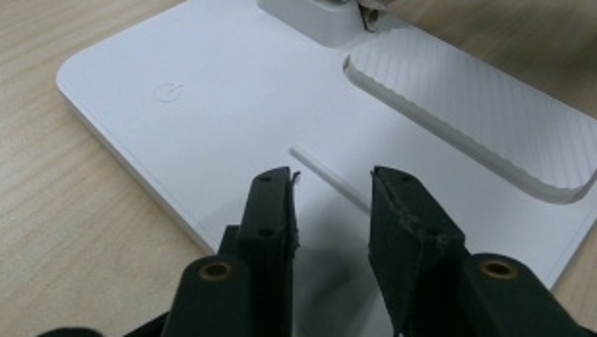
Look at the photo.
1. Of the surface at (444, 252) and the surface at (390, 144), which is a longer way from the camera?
the surface at (390, 144)
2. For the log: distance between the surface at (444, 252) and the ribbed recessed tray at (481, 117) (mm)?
about 78 millimeters
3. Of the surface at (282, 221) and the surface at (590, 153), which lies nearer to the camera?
the surface at (282, 221)
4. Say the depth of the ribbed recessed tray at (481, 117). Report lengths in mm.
about 133 millimeters
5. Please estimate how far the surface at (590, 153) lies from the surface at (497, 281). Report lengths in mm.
about 73 millimeters
